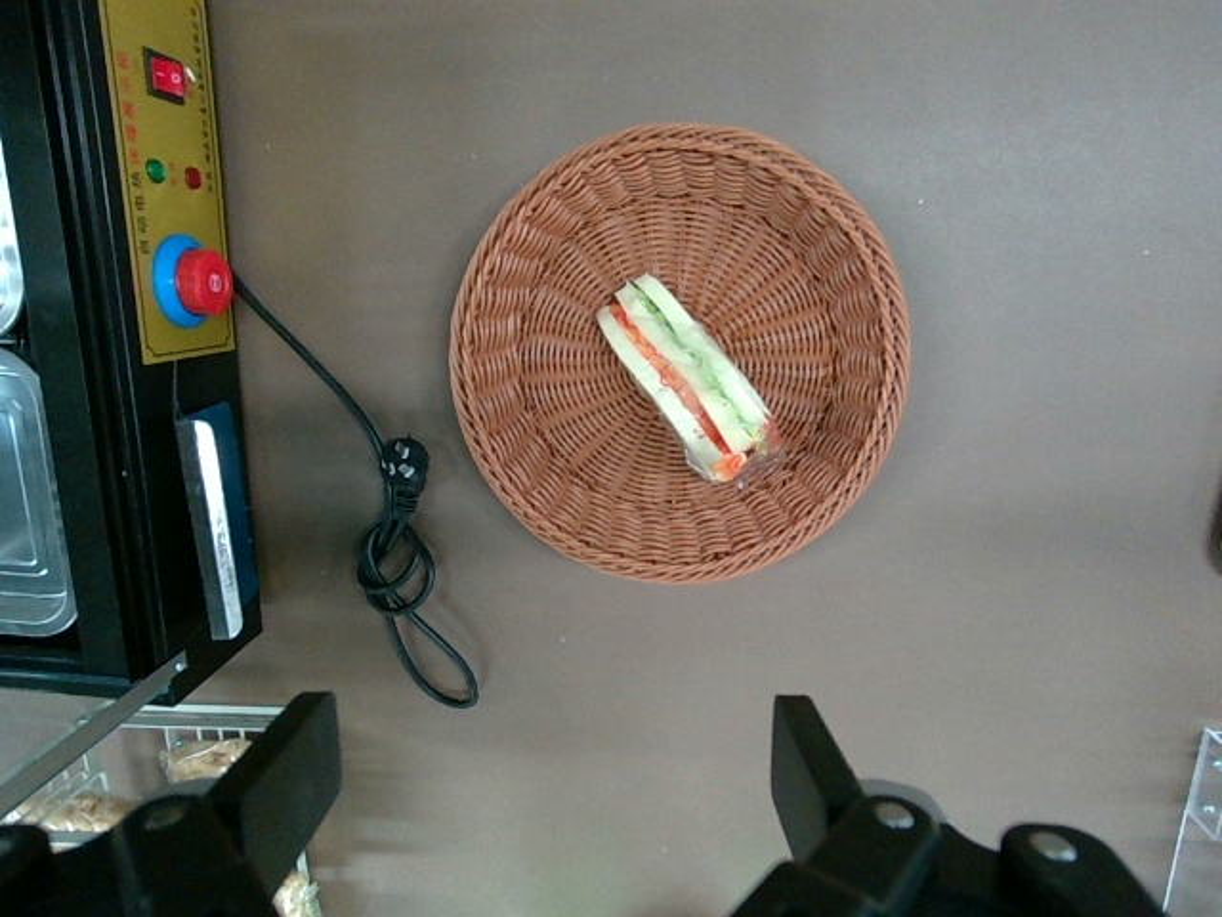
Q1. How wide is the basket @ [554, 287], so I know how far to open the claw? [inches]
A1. Roughly 11.4 in.

